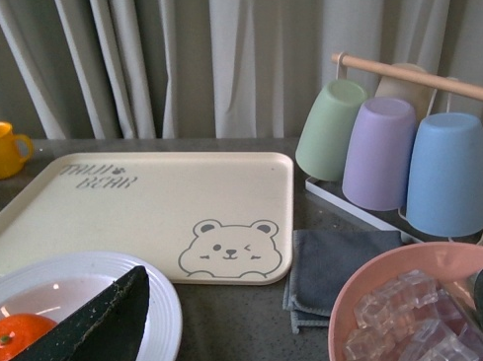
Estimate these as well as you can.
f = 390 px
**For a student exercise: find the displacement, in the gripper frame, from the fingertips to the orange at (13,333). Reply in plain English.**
About 21.0 centimetres left, 17.2 centimetres down and 12.4 centimetres forward.

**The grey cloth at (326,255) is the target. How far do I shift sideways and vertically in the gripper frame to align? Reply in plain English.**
To center the grey cloth at (326,255) on the tool axis, the gripper moves 4.1 centimetres right and 20.3 centimetres down.

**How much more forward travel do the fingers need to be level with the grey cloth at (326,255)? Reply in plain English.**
Roughly 25.6 centimetres ahead of the tips.

